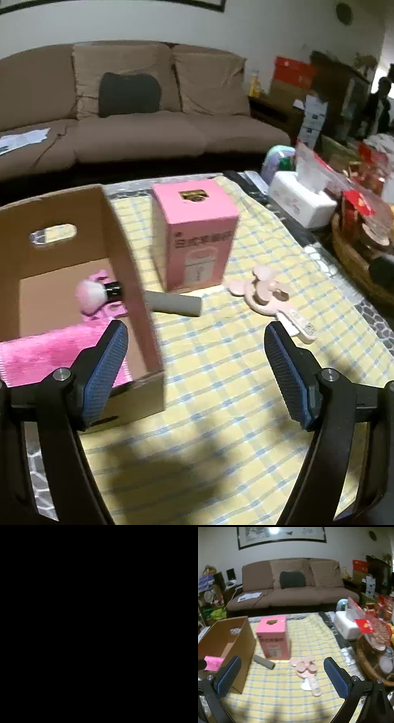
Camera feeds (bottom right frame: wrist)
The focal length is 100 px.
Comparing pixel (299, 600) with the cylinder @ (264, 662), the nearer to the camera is the cylinder @ (264, 662).
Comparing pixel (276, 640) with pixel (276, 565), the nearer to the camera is pixel (276, 640).
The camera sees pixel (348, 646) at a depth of 433 mm.
